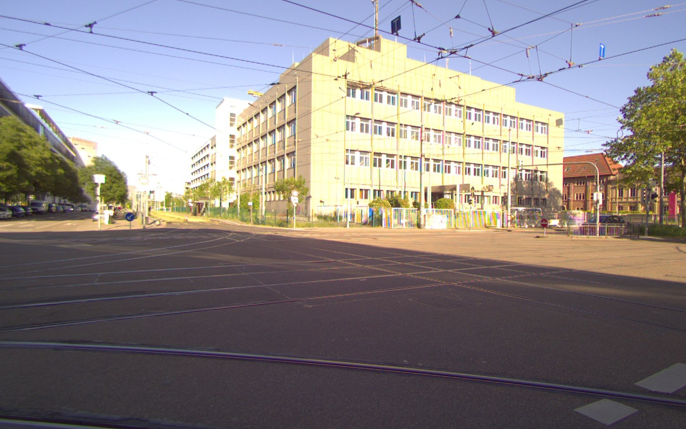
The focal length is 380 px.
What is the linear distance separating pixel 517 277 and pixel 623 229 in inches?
1108

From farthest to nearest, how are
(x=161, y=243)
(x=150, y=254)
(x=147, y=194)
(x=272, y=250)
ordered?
(x=147, y=194), (x=161, y=243), (x=272, y=250), (x=150, y=254)

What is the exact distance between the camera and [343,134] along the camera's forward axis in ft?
177

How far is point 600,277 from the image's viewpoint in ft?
30.8

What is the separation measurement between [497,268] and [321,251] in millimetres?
6984

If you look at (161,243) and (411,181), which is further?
(411,181)

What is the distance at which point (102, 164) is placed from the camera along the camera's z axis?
145 feet

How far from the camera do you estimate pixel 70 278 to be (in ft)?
30.0

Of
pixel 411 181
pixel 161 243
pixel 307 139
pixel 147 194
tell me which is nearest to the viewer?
pixel 161 243

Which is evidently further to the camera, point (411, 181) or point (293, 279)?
point (411, 181)

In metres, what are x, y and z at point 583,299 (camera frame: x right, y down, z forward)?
(4.44, 1.51, 7.05)

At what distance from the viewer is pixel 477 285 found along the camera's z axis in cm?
835

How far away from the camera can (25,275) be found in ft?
31.2

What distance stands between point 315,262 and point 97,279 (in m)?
5.76

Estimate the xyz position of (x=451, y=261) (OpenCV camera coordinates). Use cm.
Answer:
(349, 147, 1235)

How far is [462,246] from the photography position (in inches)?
701

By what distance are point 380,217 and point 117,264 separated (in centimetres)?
2873

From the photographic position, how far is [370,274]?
9802 millimetres

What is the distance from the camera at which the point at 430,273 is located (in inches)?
400

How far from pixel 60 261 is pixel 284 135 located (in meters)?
48.8

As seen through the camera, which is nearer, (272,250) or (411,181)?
(272,250)

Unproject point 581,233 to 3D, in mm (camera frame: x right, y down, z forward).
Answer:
(18176, 1354, 29127)

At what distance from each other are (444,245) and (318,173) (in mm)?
35498
